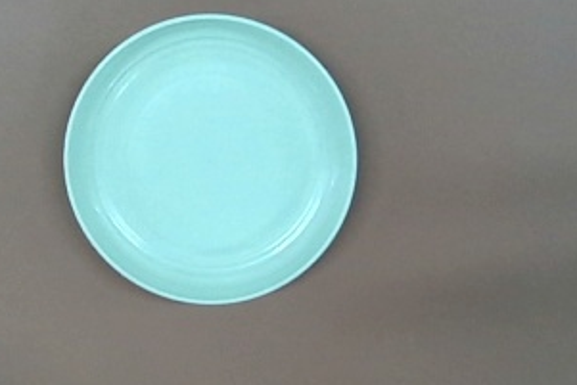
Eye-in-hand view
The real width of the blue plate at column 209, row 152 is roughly 20 cm.
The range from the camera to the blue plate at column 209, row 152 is 52 cm.
